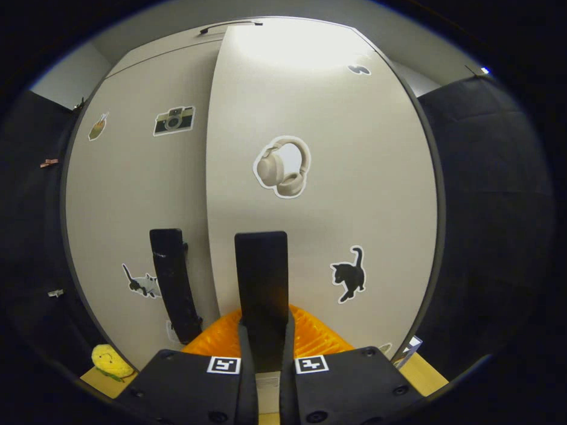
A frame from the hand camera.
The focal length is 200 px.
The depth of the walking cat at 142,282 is 0.17 m.
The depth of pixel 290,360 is 0.06 m.
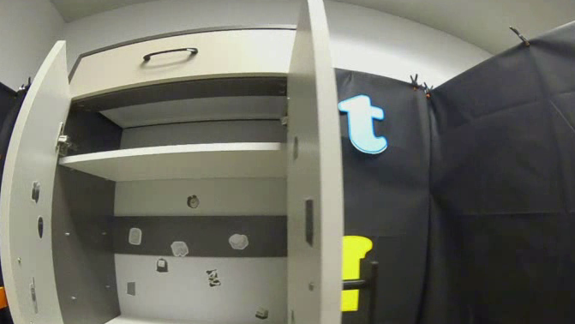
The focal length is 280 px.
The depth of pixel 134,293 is 0.58 m.
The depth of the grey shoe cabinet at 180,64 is 0.47 m.
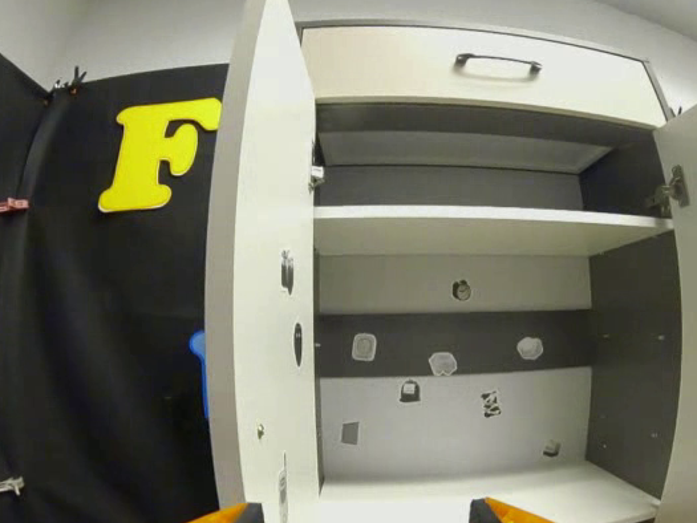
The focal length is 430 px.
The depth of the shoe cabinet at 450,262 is 0.66 m.
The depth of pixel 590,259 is 0.63 m.
